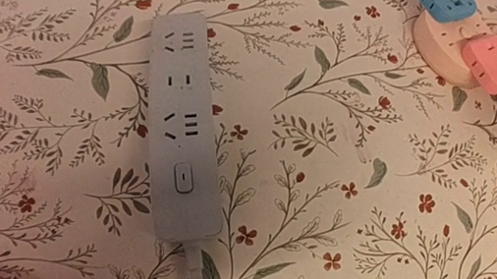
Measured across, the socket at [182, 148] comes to 4.2 cm.
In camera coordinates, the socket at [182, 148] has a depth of 20.4 cm.
